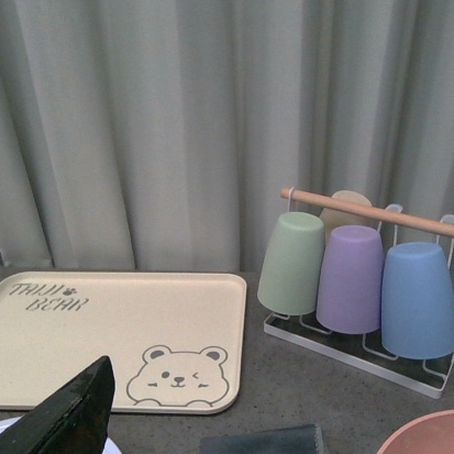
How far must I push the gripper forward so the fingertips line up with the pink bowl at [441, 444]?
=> 15.1 cm
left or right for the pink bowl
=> right
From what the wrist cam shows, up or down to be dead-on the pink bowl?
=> down
